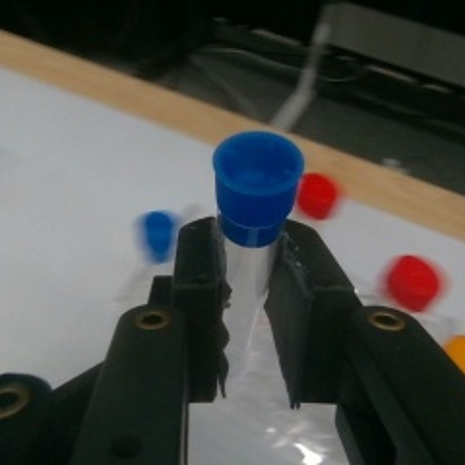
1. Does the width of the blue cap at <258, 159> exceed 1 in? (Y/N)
N
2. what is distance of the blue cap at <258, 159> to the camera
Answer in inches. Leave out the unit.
2.7
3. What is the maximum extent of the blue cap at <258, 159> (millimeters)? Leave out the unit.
21
